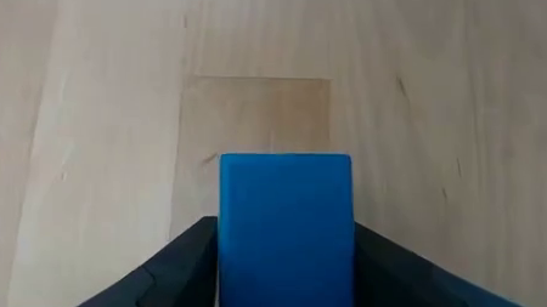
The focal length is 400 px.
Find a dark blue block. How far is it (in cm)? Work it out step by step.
Pixel: (287, 197)
Edge pixels: (220, 271), (353, 269)
Size in pixels = √((353 - 220)² + (271 - 269)²) = 133 px
True size ≈ 2.7 cm
Depth = focal length × true size / size in pixels = 400 × 2.7 / 133 = 8.1 cm
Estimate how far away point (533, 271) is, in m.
0.105
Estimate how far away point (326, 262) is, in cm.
8.1
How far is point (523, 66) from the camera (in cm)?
11.8
